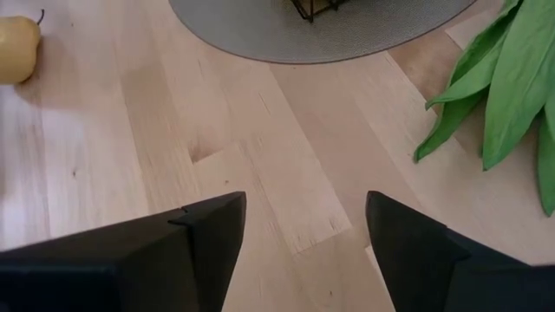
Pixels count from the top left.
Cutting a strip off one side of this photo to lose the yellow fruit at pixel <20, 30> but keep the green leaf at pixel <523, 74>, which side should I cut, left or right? left
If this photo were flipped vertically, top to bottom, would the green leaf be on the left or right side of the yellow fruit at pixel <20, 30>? right
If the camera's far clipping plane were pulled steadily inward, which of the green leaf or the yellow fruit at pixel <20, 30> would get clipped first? the yellow fruit
